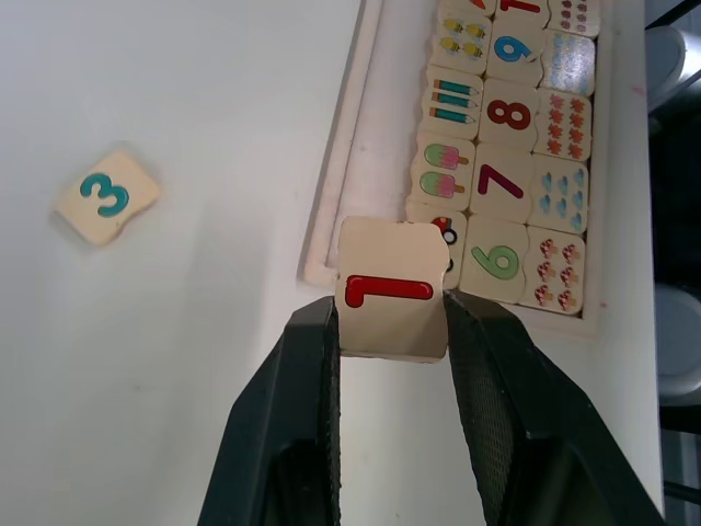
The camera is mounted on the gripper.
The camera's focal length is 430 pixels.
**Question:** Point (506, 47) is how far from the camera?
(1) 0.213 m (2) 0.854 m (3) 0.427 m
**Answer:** (1) 0.213 m

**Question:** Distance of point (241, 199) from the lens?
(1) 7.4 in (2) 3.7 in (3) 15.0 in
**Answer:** (1) 7.4 in

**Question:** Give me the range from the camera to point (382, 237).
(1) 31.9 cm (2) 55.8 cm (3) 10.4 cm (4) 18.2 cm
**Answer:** (3) 10.4 cm

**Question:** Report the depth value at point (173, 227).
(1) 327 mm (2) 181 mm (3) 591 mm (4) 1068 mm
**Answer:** (2) 181 mm

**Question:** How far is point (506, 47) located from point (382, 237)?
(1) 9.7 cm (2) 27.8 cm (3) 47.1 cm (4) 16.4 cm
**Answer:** (4) 16.4 cm

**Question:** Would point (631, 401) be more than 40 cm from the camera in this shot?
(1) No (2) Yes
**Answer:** (1) No

